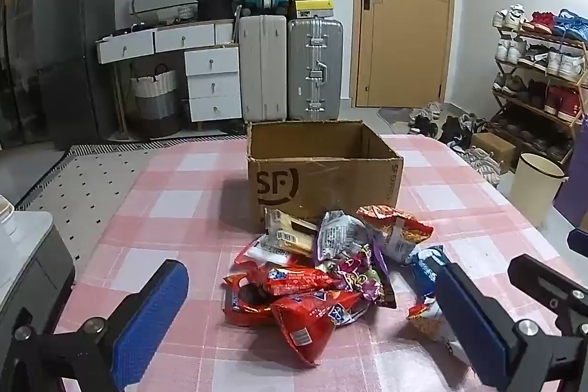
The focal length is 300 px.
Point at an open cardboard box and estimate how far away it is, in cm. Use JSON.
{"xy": [319, 169], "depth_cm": 46.4}
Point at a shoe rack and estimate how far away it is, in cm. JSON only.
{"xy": [545, 68], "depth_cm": 148.9}
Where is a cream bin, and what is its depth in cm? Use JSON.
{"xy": [535, 189], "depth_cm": 132.1}
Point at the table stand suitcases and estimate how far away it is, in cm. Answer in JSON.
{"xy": [290, 68], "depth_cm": 230.2}
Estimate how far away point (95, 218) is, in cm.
135.4
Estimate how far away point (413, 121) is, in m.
2.869
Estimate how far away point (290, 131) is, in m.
0.632
